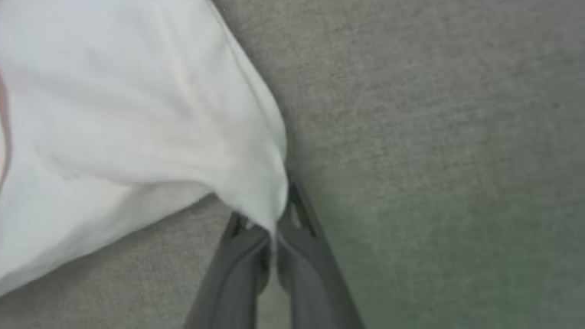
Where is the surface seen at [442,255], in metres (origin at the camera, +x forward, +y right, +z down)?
(0.108, 0.042, 0.026)

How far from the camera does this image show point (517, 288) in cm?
10.5

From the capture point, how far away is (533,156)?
0.10 m

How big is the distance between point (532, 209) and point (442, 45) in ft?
0.17

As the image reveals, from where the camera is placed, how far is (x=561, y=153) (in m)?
0.10

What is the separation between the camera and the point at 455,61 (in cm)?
10.5

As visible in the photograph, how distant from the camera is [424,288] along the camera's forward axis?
0.11 metres

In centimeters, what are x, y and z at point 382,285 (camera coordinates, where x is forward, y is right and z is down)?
(11.3, 2.6, 3.6)

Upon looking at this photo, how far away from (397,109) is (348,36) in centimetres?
2.6

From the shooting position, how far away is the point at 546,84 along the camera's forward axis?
10.1 cm

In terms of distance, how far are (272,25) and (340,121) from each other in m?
0.04

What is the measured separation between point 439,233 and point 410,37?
0.06m

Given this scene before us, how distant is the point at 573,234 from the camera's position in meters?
0.10

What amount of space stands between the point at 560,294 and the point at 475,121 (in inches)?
2.05

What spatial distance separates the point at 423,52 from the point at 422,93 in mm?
12

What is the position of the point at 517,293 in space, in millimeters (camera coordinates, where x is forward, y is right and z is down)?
(105, 62, 35)

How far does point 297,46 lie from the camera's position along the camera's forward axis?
0.11 meters

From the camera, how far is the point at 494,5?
103 millimetres
